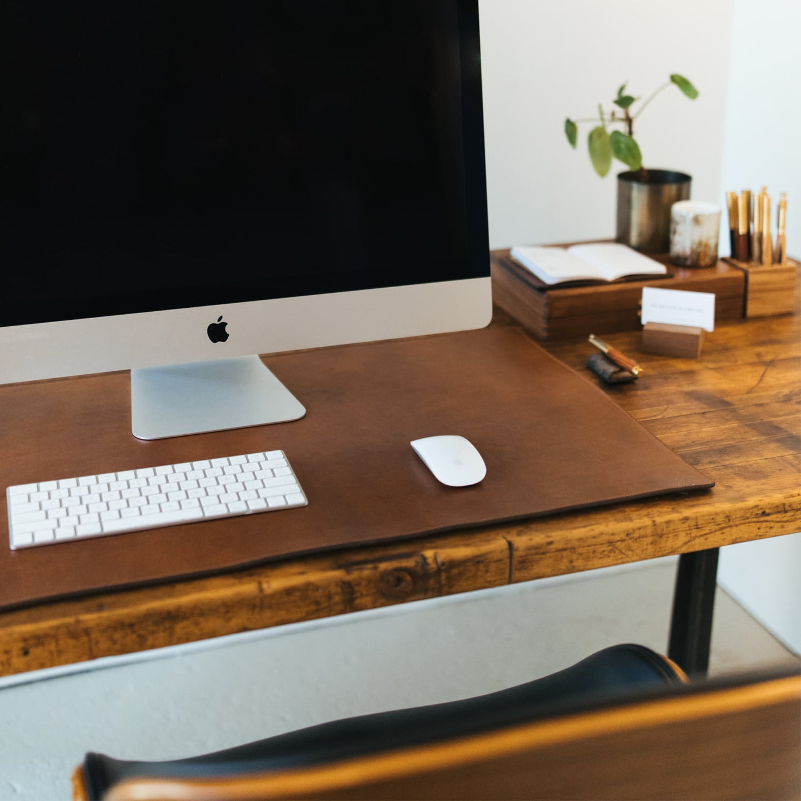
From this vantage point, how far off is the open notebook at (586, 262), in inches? 67 in
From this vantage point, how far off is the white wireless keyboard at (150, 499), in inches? 49 in
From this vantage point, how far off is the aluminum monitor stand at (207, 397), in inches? 56 in
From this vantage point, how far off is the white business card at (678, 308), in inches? 63 in
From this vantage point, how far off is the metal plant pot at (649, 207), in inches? 68 in
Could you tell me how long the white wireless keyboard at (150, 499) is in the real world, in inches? 11 in
